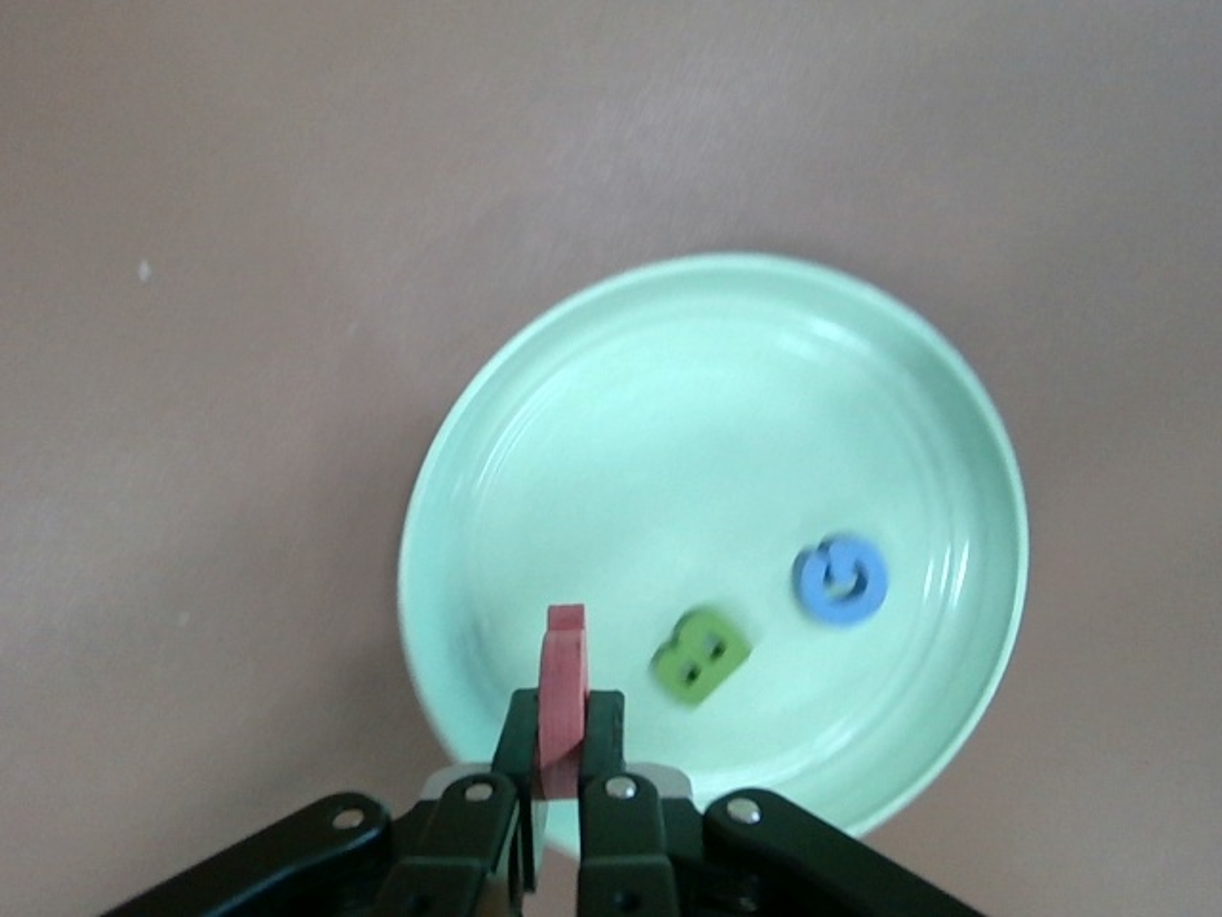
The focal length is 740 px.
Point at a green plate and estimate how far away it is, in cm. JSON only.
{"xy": [707, 415], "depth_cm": 24.3}
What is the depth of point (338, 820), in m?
0.107
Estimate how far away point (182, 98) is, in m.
0.218
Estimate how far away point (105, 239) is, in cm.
22.2
